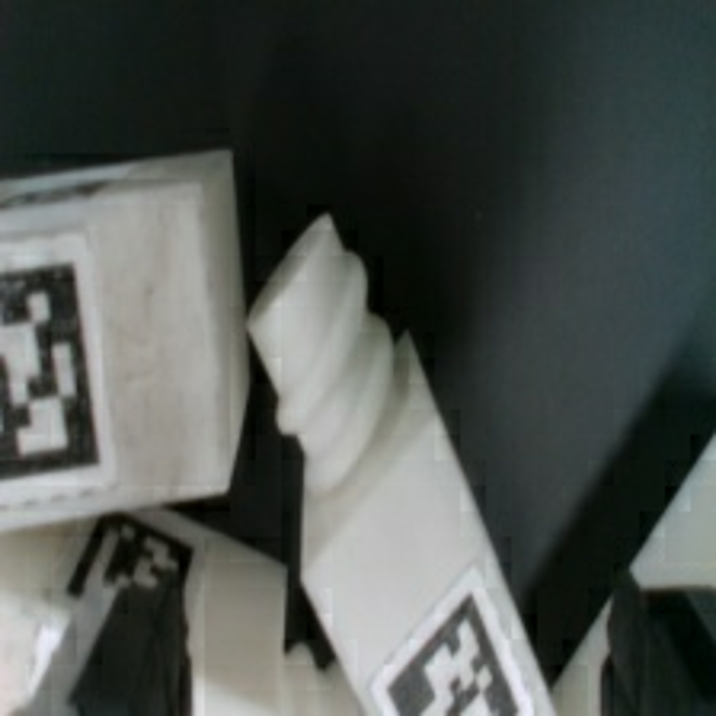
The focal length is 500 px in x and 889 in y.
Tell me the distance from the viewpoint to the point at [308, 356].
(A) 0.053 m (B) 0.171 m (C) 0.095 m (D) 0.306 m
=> C
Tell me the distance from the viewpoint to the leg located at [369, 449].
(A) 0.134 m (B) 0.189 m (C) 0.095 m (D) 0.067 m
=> C
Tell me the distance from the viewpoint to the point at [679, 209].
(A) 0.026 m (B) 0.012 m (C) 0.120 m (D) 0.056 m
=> C
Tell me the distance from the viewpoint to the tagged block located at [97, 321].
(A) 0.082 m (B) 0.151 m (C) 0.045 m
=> A
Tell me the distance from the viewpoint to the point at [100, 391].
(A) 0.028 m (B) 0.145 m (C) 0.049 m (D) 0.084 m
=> D
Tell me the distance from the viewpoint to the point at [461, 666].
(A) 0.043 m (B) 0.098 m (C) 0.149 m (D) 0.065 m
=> B
